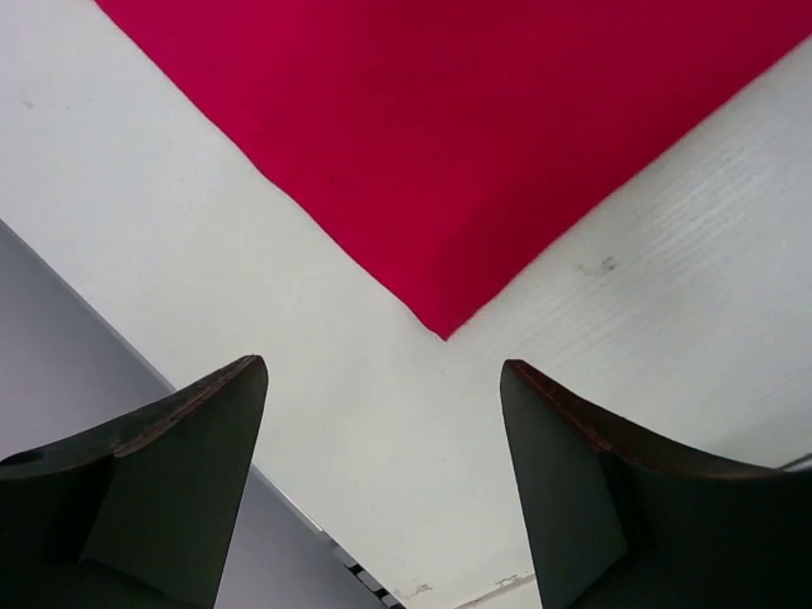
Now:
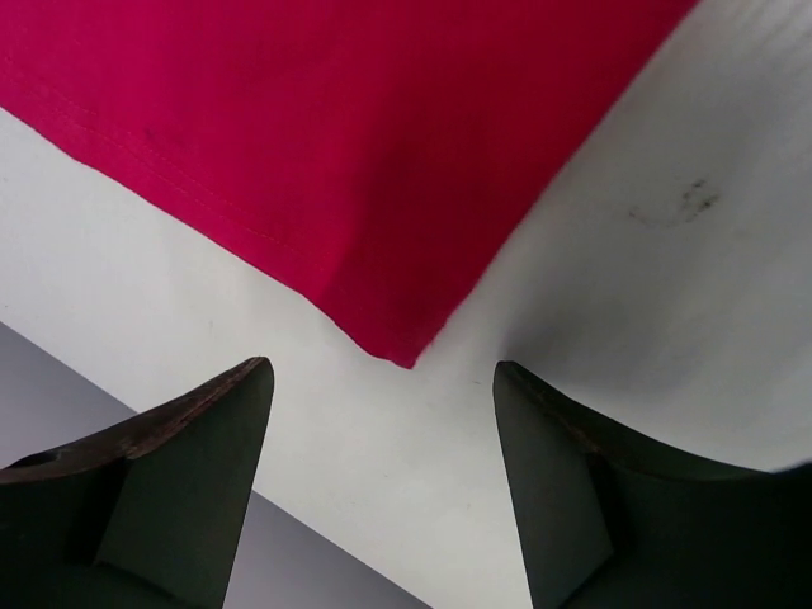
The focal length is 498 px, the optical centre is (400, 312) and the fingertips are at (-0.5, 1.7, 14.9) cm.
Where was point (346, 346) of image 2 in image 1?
[407, 319]
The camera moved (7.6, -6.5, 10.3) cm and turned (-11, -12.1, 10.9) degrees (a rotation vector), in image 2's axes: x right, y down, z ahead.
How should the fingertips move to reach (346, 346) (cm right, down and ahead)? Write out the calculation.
Match in image 1: (407, 319)
Lens distortion: small
With the camera's turn undone = (407, 319) rotated by (11, 12.1, -10.9) degrees = (507, 210)
Shift in x = 507 − 346 = 161 px
Pixels from centre = 507 − 400 = 107 px
Depth = (focal length × move right − pixels from centre × move ahead) / shift = (498 × 7.6 − 107 × 10.3) / 161 = (3784.8 − 1102.1) / 161 = 2682.7 / 161 = 16.7 cm
Right of the camera = (x − centre x) × depth / focal length = (346 − 400) × 16.7 / 498 = -1.8 cm
Down from the camera = (y − centre y) × depth / focal length = (346 − 312) × 16.7 / 498 = 1.1 cm
Offset = (right, down, depth) − fingertips = (-1.8, 1.1, 16.7) − (-0.5, 1.7, 14.9) = (-1.3, -0.6, 1.8) cm
If I closed now, would that point be between the fingertips? maybe
